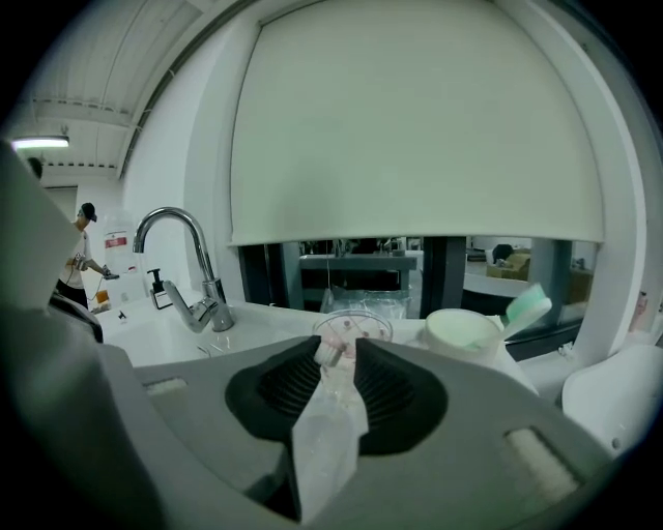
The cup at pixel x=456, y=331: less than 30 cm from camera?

Yep

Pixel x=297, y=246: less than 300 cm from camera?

Yep

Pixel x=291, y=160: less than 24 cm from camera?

Nope

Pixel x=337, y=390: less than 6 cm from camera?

Nope

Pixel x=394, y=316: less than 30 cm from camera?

Nope

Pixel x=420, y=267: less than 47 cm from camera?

Nope

